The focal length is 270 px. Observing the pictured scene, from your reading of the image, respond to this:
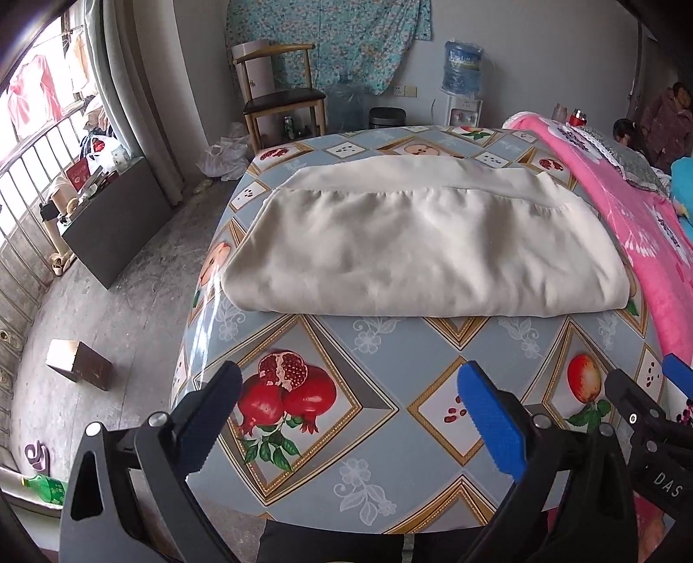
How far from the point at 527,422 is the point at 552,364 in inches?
7.06

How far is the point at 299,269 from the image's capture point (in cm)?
24.4

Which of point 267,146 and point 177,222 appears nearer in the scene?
point 177,222

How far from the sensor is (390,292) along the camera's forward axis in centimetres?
21.6

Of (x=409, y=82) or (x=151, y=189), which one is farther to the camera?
(x=409, y=82)

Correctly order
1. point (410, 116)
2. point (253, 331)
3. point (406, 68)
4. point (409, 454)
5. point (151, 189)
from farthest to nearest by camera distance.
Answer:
point (410, 116) → point (406, 68) → point (151, 189) → point (253, 331) → point (409, 454)

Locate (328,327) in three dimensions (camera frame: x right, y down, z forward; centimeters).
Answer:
(-1.5, 3.0, 21.7)

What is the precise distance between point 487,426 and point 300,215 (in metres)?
0.266

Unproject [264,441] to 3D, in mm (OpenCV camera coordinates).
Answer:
(-59, 108, 163)

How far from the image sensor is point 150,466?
4.3cm

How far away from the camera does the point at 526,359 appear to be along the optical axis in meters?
0.189

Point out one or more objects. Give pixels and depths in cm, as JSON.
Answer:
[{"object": "cream garment", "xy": [425, 243], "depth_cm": 25.8}, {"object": "tabletop", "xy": [377, 390], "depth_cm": 18.2}]

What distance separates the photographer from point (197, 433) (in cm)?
6.8

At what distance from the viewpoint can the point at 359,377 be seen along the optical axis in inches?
7.45

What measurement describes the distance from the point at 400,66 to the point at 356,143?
1.368 m

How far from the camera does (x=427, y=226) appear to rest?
0.269 m

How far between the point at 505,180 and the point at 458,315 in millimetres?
256

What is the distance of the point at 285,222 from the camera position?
0.279 metres
